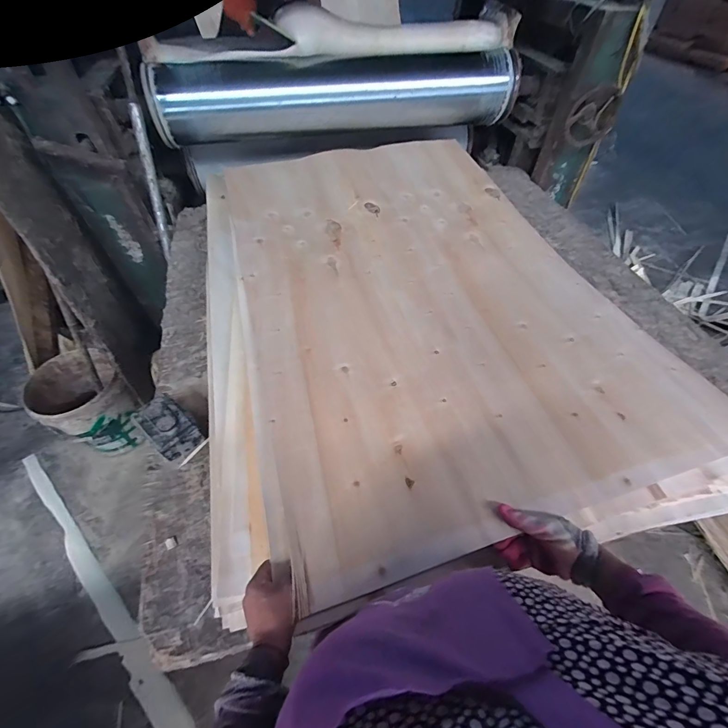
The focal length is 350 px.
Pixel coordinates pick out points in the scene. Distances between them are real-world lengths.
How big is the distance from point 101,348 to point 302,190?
1018 mm

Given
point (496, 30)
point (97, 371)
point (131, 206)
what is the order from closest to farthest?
point (131, 206) → point (496, 30) → point (97, 371)

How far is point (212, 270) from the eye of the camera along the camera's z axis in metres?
0.88

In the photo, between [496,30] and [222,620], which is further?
[496,30]

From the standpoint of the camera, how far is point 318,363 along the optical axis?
703 mm

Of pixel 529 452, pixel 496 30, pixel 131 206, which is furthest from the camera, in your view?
pixel 496 30

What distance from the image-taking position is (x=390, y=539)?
1.657ft

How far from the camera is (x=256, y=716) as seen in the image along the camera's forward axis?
0.33 metres

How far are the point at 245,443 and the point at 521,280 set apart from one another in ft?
2.47

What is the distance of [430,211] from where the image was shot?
3.496 feet

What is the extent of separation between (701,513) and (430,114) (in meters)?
1.43

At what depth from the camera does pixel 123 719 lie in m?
1.01

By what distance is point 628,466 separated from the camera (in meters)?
0.59

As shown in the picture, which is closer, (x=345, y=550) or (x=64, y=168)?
(x=345, y=550)

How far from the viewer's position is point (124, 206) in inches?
40.62

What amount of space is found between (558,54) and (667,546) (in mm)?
1800

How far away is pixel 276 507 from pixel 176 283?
715 millimetres

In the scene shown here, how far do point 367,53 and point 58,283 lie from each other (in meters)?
1.16

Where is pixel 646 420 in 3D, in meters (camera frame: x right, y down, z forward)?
(0.509, 0.101, 0.634)

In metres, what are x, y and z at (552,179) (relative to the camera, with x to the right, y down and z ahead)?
(0.700, -0.684, 1.305)

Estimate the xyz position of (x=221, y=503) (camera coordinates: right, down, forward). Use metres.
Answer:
(-0.230, 0.226, 0.569)

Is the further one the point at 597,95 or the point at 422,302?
the point at 597,95

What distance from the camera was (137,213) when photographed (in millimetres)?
1060
